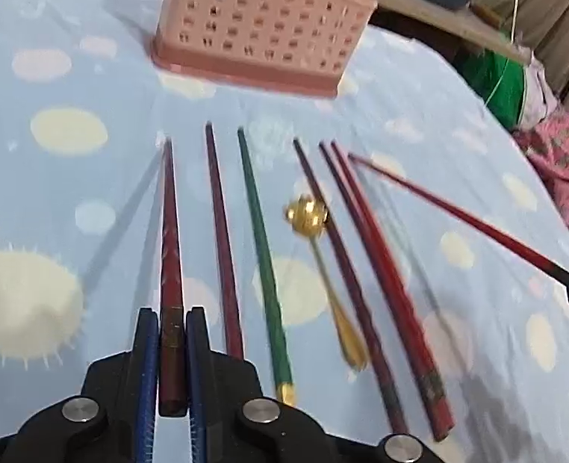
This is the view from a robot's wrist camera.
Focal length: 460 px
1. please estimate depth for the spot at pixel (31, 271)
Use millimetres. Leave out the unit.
206
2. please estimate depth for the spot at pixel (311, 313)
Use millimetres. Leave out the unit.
259
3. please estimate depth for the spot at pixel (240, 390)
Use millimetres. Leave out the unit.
84
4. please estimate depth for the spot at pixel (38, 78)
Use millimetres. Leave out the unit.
302
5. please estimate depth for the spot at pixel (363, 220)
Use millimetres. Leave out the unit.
329
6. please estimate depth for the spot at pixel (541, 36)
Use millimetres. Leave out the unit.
1278
